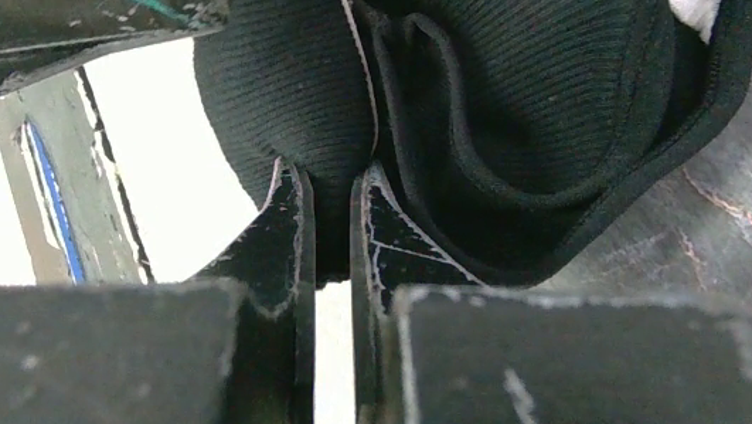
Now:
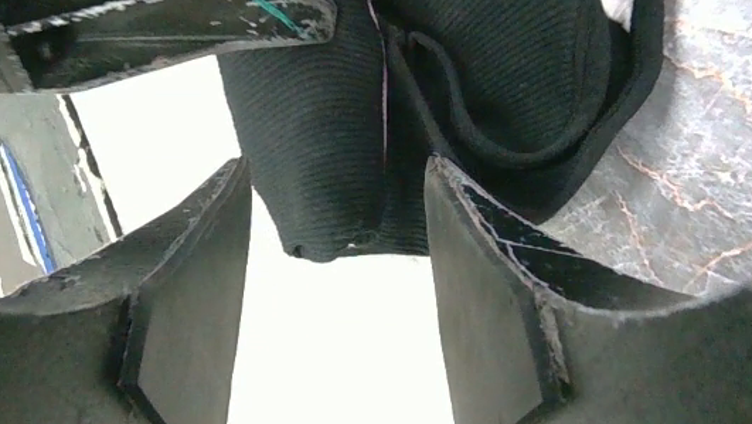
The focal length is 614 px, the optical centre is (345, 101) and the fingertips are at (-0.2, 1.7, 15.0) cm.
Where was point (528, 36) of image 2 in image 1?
[564, 37]
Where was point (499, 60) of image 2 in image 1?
[525, 61]
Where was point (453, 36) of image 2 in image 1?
[471, 23]
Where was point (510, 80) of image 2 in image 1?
[537, 89]
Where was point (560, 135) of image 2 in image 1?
[590, 173]
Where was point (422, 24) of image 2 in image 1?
[430, 6]
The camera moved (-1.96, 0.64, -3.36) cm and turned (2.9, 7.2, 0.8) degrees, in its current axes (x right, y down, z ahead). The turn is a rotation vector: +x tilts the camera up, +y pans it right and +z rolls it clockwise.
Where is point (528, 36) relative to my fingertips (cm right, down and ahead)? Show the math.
Match in image 1: (564, 37)
Lens distortion: small
With the camera's turn undone = (564, 37) rotated by (-2.9, -7.2, -0.8) degrees = (479, 68)
Parallax in x = 479 - 528 = -49 px
Pixels from centre = 479 - 345 = 134 px
Depth = (focal length * move right - pixels from centre * move ahead) / parallax = (614 * (-1.96) - 134 * (-3.36)) / (-49) = (-1203.44 - (-450.24)) / (-49) = -753.2 / (-49) = 15.4 cm
Right of the camera = (x - centre x) * depth / focal length = (528 - 345) * 15.4 / 614 = 4.6 cm
Down from the camera = (y - centre y) * depth / focal length = (36 - 101) * 15.4 / 614 = -1.6 cm
Offset = (right, down, depth) - fingertips = (4.6, -1.6, 15.4) - (-0.2, 1.7, 15.0) = (4.8, -3.3, 0.4) cm
If I closed now, would that point be between the fingertips? no
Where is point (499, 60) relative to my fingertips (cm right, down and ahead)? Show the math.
Match in image 1: (525, 61)
Lens distortion: small
With the camera's turn undone = (525, 61) rotated by (-2.9, -7.2, -0.8) degrees = (443, 91)
Parallax in x = 443 - 499 = -56 px
Pixels from centre = 443 - 345 = 98 px
Depth = (focal length * move right - pixels from centre * move ahead) / parallax = (614 * (-1.96) - 98 * (-3.36)) / (-56) = (-1203.44 - (-329.28)) / (-56) = -874.16 / (-56) = 15.6 cm
Right of the camera = (x - centre x) * depth / focal length = (499 - 345) * 15.6 / 614 = 3.9 cm
Down from the camera = (y - centre y) * depth / focal length = (60 - 101) * 15.6 / 614 = -1.0 cm
Offset = (right, down, depth) - fingertips = (3.9, -1.0, 15.6) - (-0.2, 1.7, 15.0) = (4.1, -2.7, 0.6) cm
If I closed now, would that point be between the fingertips? no
